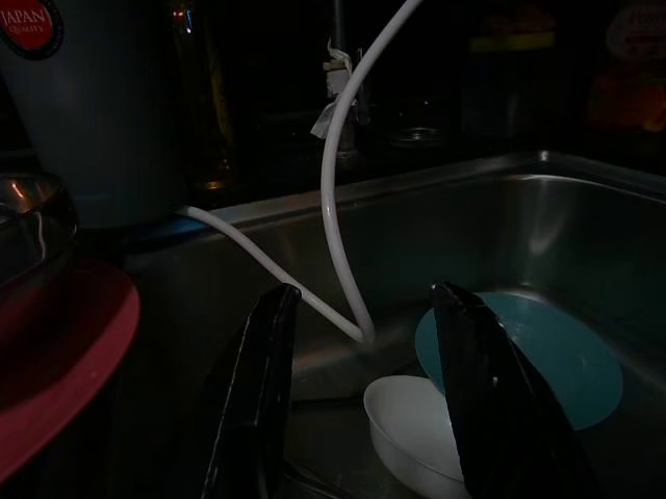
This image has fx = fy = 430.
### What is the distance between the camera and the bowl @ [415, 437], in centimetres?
37.9 cm

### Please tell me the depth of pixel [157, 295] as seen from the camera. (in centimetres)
37.1 cm

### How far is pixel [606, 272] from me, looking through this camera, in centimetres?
46.6 cm

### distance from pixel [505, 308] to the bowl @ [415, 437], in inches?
9.0 in

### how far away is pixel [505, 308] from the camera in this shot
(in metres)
0.532 m

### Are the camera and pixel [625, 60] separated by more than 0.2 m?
yes

